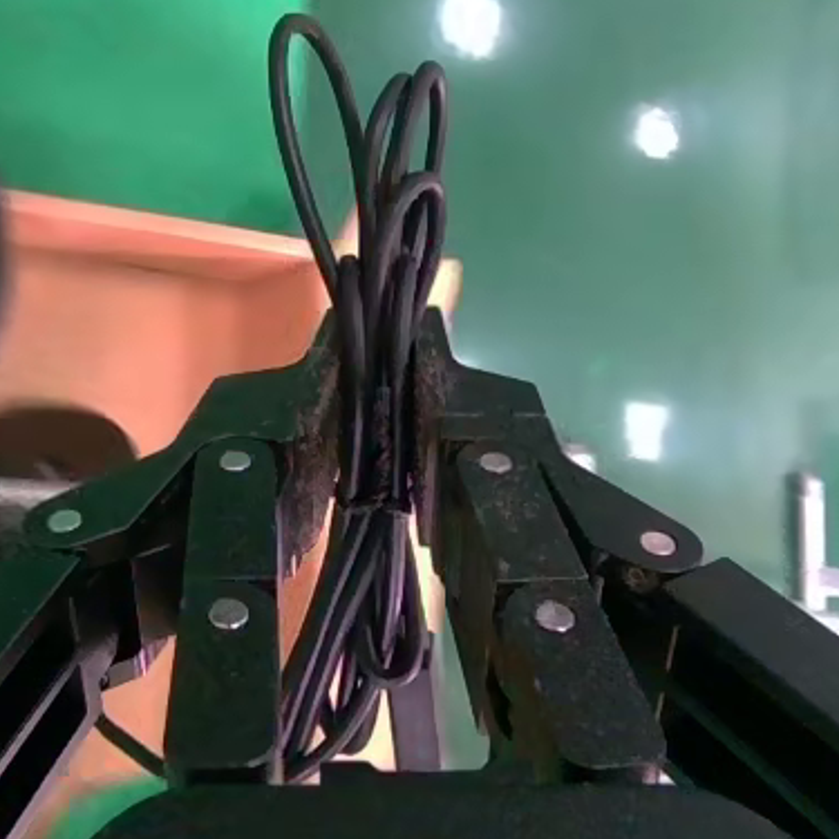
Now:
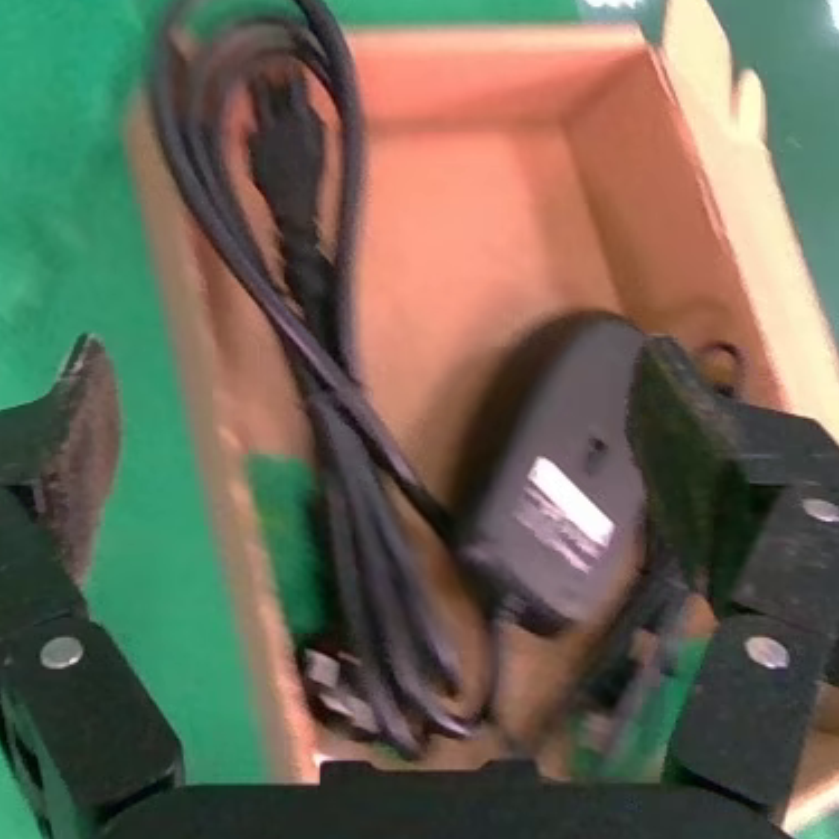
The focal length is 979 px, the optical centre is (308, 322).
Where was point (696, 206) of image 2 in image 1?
hidden
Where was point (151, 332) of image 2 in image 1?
out of view
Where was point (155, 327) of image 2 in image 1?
out of view
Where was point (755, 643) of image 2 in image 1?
on the gripper
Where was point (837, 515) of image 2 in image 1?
on the gripper
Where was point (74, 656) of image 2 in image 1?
on the gripper
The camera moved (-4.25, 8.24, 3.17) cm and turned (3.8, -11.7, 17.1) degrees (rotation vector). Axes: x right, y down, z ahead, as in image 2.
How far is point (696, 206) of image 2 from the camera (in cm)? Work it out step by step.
In image 1: hidden, so can't triangulate
Depth: about 33.1 cm
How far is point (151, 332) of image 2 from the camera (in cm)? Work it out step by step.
In image 1: out of view, so can't triangulate
Depth: about 28.9 cm
